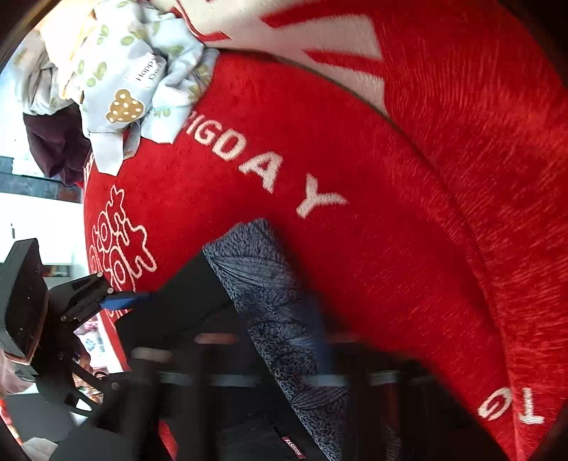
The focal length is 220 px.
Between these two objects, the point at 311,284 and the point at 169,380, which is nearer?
the point at 169,380

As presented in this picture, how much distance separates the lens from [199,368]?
0.067 metres

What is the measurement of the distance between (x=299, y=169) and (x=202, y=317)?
0.364 feet

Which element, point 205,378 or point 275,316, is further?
point 275,316

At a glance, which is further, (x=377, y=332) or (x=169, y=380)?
(x=377, y=332)

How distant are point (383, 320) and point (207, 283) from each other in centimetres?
10.7

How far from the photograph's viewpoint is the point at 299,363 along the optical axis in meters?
0.092

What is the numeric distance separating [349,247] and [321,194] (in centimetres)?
3.3

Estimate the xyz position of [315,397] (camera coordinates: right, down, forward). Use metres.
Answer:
(0.017, 0.074, 0.083)

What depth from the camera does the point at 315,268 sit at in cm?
11.9

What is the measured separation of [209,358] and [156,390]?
0.086ft

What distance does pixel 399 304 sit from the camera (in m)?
0.099

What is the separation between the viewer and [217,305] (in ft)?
0.416

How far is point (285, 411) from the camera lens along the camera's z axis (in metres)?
0.090

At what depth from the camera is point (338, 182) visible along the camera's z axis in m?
0.115

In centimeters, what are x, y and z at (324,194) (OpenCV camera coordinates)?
(2.5, -2.6, 11.8)

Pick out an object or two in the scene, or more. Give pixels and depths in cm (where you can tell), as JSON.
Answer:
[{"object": "dark maroon garment", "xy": [56, 145]}, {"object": "pants", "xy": [185, 304]}, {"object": "waistband", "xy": [284, 318], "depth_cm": 10.5}]

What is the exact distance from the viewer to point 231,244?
124 mm
